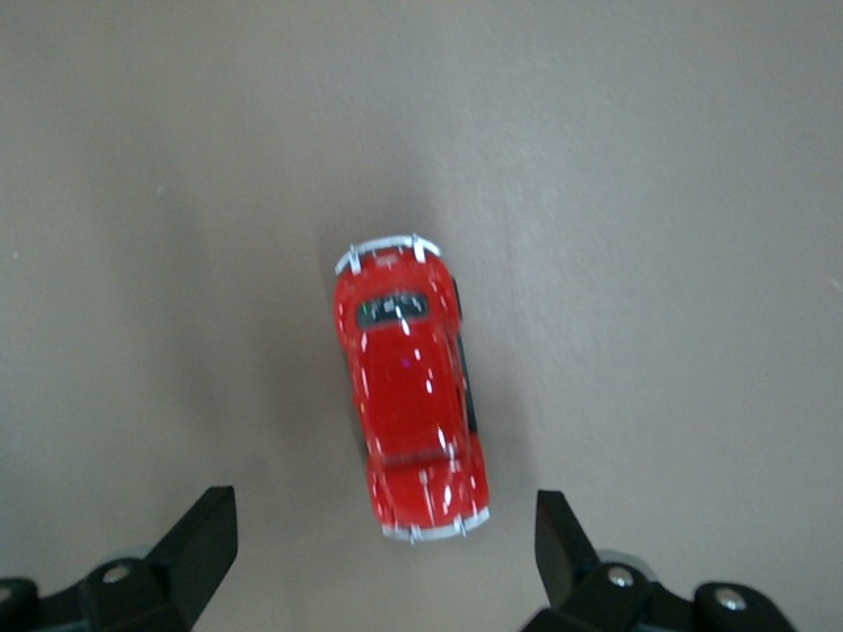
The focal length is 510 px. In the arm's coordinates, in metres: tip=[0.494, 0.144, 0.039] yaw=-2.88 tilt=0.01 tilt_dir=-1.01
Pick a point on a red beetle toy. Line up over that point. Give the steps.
Red beetle toy: at (408, 410)
Going straight down, the gripper lands at: (393, 484)
Offset right in the image ≈ 0.005 m
Offset up in the image ≈ 0.028 m
Image right, in the arm's axes = (cos(yaw), sin(yaw)) = (cos(-2.88), sin(-2.88)) = (-0.966, -0.259)
Image up, in the arm's axes = (-sin(yaw), cos(yaw)) = (0.259, -0.966)
Move = offset right * image right + offset up * image up = 0.005 * (-0.966, -0.259) + 0.028 * (0.259, -0.966) = (0.002, -0.028) m
Goal = tip + move = (0.494, 0.144) + (0.002, -0.028) = (0.496, 0.116) m
Length of the move = sqrt(0.002^2 + (-0.028)^2) = 0.028 m
Lined up already (within 0.02 m)? 0.028 >= 0.02, so no
